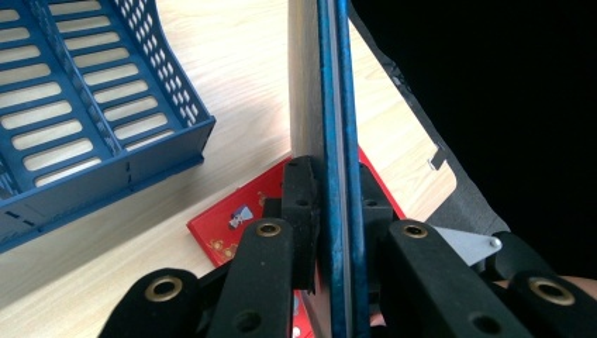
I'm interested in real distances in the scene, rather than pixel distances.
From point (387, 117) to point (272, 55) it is 21.8 cm.
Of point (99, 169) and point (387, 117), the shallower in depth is point (99, 169).
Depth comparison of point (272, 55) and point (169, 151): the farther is point (272, 55).
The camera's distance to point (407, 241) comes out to 7.1 cm.
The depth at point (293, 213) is 8.4 cm.
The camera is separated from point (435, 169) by 52.8 cm.
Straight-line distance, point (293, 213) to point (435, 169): 50.7 cm.
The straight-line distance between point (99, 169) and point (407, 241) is 24.6 cm.
